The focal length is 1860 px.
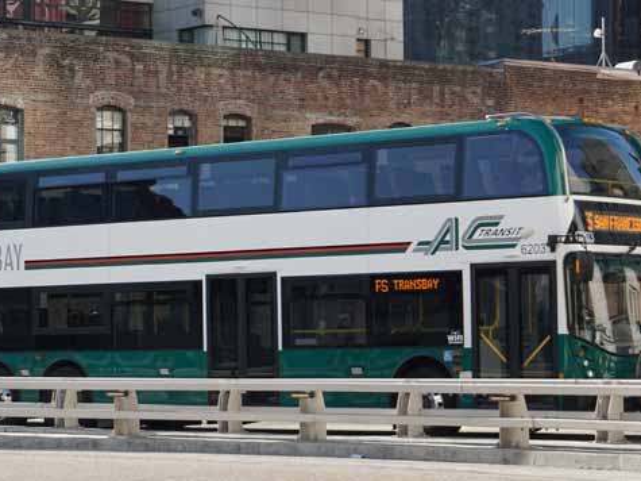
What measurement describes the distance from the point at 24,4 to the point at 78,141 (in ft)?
67.6

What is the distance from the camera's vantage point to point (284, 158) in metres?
24.9

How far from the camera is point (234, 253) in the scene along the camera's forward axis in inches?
997

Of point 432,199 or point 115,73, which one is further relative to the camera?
point 115,73

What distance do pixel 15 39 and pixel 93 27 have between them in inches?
843

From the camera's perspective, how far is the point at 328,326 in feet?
80.8

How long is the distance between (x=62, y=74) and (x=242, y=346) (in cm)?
1688

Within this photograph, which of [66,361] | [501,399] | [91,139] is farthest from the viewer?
[91,139]

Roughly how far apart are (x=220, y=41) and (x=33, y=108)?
15644 millimetres

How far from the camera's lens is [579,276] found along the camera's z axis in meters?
22.5

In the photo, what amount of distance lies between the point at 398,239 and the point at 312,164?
1706 millimetres

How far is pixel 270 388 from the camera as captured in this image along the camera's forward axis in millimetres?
20767

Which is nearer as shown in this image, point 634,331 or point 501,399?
point 501,399

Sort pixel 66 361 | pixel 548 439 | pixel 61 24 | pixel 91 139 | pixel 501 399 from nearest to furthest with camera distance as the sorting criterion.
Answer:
pixel 501 399 → pixel 548 439 → pixel 66 361 → pixel 91 139 → pixel 61 24

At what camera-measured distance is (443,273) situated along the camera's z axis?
76.9 ft

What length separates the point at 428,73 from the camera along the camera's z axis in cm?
4662

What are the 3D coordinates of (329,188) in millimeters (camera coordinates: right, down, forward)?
(124, -682, 24469)

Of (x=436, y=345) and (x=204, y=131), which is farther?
(x=204, y=131)

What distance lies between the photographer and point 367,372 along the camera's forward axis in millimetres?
24186

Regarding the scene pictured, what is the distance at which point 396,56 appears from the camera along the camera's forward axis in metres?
58.5

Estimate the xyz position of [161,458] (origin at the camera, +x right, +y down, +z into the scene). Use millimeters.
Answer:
(-1703, 2331, 19925)

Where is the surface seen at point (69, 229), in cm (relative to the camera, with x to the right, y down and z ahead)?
(-364, -17, 2702)

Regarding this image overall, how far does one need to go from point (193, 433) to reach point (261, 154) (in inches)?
155
